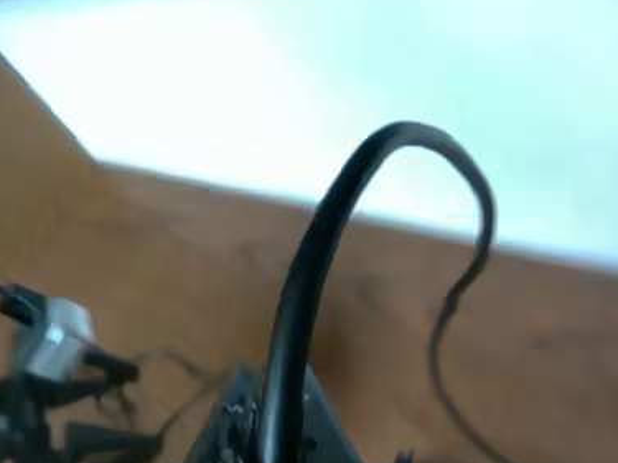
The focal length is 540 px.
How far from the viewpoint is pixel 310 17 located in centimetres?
49.5

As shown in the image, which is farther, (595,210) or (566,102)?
(595,210)

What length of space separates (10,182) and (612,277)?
979 millimetres

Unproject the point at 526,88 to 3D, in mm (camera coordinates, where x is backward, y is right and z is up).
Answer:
(-447, 174, 116)

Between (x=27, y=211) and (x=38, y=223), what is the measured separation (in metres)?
0.034

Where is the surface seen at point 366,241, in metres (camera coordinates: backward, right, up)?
(-0.706, 0.073, -0.012)

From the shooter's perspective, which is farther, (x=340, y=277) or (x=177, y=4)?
(x=340, y=277)

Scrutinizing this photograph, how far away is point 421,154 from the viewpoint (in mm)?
575

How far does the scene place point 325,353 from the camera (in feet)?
2.057

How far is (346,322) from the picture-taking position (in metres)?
0.643

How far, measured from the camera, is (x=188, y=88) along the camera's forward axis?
69.4 centimetres

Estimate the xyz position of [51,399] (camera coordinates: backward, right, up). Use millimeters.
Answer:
(-358, -179, -117)

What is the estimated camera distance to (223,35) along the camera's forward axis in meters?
0.574

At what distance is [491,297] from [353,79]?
276 mm

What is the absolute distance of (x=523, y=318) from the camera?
1.874 feet

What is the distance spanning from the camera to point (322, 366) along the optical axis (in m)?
0.617

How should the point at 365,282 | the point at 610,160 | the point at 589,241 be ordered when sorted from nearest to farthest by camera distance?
1. the point at 610,160
2. the point at 589,241
3. the point at 365,282

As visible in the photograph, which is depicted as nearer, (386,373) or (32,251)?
(386,373)

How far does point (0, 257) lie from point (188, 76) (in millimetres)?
609

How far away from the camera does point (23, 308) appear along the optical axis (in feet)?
1.172

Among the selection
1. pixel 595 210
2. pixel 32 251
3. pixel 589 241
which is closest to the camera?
pixel 595 210

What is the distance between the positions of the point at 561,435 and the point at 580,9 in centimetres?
35.3

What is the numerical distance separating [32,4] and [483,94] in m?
0.632
